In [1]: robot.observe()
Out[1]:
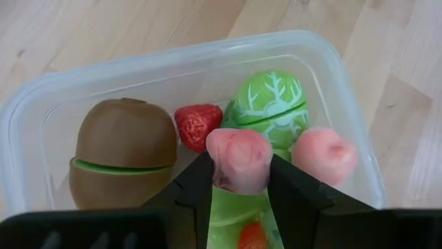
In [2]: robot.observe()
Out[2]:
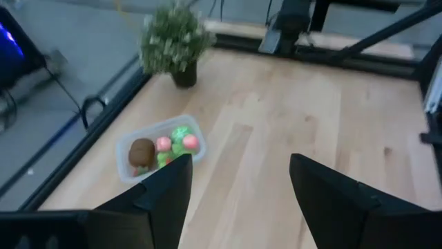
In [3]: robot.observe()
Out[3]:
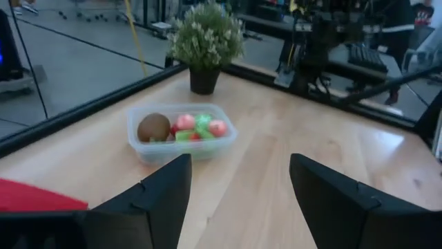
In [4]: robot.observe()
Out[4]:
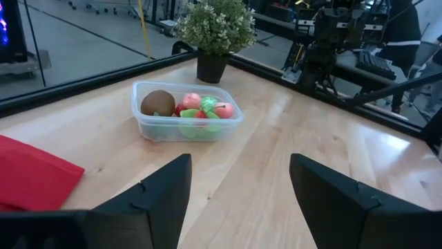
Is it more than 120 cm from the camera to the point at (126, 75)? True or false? False
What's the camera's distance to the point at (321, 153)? 43.3 cm
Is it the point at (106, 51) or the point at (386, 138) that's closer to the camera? The point at (386, 138)
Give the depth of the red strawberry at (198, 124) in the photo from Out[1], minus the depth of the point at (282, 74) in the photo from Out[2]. -51.8 cm
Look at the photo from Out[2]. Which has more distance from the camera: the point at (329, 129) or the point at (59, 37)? The point at (59, 37)
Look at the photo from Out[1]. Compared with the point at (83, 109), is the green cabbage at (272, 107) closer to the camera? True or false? True
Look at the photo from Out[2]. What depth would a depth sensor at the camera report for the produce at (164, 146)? 45.0 cm
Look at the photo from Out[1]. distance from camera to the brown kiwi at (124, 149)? 10.6 cm
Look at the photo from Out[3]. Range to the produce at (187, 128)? 38.1 cm
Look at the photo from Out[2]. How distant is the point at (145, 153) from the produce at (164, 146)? 4.2 cm
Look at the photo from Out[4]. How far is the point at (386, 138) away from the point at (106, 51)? 261.7 cm
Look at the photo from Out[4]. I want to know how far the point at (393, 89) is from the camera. 62.4 cm
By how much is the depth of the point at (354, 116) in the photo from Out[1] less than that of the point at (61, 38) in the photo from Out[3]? 257.3 cm
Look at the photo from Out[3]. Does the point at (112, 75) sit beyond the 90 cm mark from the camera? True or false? True
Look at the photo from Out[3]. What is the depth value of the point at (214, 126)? 38.7 cm
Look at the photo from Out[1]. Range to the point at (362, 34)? 20.1 cm
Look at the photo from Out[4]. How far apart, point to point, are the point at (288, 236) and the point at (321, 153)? 22.1 cm
